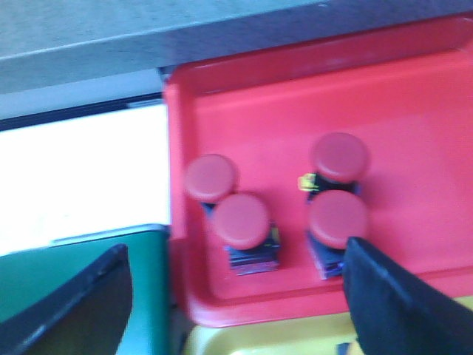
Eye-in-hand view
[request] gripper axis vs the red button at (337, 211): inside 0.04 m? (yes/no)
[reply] No
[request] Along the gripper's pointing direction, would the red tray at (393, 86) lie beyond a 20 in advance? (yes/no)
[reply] No
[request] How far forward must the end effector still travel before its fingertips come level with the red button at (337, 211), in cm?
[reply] 10.5 cm
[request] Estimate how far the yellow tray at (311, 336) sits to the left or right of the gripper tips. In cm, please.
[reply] Right by 5.1 cm
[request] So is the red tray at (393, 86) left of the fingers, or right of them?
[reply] Right
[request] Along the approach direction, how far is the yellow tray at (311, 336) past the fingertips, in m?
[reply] 0.103 m
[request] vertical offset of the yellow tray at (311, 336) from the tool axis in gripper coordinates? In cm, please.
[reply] Down by 12.9 cm
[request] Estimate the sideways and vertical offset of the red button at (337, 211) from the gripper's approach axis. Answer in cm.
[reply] Right by 6.0 cm / down by 3.3 cm
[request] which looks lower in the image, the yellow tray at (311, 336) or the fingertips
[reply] The yellow tray at (311, 336)
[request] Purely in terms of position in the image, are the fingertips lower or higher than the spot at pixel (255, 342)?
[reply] Higher
